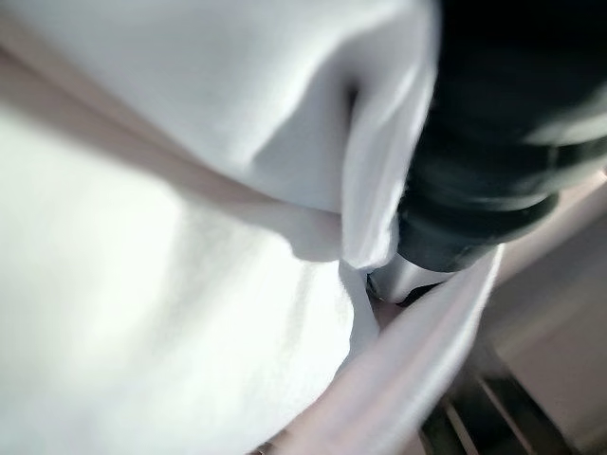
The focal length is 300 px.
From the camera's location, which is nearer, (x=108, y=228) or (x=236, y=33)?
(x=236, y=33)

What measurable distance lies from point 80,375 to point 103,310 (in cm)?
3.9

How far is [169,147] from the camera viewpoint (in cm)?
6.4

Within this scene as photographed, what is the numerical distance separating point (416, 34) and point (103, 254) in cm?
7.1

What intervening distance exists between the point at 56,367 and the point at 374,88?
0.273 feet

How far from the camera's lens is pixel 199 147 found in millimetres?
60

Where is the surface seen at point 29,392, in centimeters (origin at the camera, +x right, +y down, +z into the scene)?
(-7.3, 3.9, 7.7)

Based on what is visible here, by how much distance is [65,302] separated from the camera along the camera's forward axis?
0.197 feet

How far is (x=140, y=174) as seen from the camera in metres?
0.065

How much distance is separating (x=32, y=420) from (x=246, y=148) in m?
0.096

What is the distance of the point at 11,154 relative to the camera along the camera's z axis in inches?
2.06

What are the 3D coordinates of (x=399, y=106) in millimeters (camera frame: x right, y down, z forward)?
(16, -24, 52)

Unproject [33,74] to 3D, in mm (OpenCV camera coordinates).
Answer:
(-69, -43, 73)

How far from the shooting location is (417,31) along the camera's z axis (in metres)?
0.043

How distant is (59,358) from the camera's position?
6.1 centimetres

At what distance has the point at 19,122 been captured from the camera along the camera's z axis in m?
0.052

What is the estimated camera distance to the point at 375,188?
66mm

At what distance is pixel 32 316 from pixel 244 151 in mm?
52

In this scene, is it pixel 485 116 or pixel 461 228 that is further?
pixel 461 228
